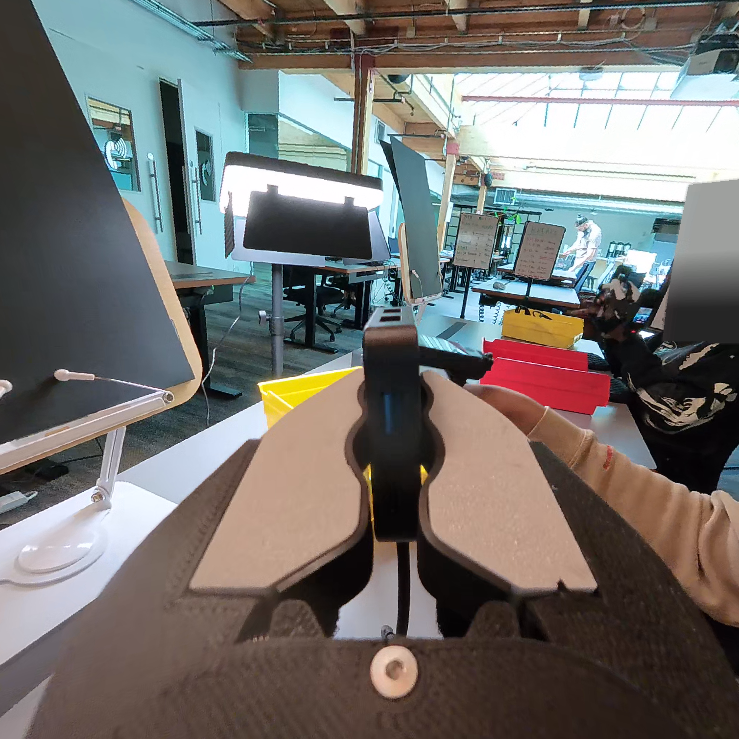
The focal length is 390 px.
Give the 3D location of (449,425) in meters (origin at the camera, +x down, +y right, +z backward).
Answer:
(0.015, 0.021, -0.098)

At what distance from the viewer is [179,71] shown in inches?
200.99

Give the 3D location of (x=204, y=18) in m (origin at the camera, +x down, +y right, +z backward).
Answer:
(-4.047, -1.878, -5.159)

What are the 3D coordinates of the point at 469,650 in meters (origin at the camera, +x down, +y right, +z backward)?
(0.037, 0.013, -0.048)

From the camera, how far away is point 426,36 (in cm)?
479.3

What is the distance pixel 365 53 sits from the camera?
5118 millimetres

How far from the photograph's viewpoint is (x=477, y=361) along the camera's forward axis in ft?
0.53

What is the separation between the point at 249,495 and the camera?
8.0 centimetres

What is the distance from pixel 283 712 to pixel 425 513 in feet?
0.13

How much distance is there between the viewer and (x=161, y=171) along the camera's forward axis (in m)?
5.13

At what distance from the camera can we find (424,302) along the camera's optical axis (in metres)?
1.26

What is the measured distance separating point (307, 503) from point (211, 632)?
0.03 meters

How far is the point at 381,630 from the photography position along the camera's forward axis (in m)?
0.35

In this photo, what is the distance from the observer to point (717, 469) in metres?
0.92

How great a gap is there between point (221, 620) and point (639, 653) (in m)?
0.06
